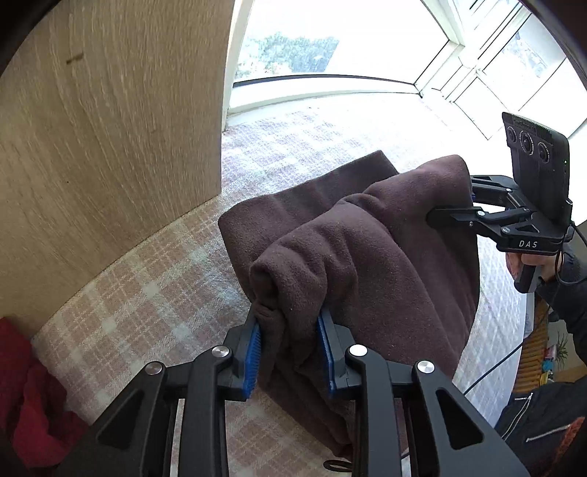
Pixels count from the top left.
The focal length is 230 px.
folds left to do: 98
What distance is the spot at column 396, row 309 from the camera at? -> approximately 0.130 m
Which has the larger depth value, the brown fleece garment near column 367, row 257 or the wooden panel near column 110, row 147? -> the brown fleece garment
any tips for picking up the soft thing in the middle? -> pinch a fold and lift gently
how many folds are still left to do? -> 98 folds
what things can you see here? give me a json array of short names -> ["brown fleece cloth", "checked cloth surface", "wooden panel", "dark red fabric", "window", "black gripper with blue pads", "second black gripper", "person's hand"]
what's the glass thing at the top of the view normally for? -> letting in daylight
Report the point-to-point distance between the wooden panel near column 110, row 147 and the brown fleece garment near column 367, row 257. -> approximately 0.163 m
